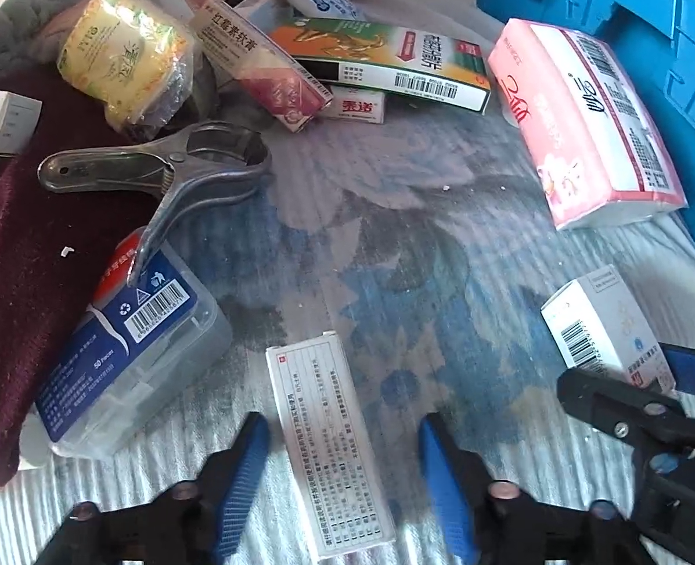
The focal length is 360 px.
The flat white printed box @ (x=328, y=446) is at a depth of 0.105 m.
The metal clamp @ (x=161, y=182) sits 0.137 m from the camera.
The distance of the pink tissue pack @ (x=585, y=122) from the flat white printed box @ (x=328, y=446) is about 0.170 m.
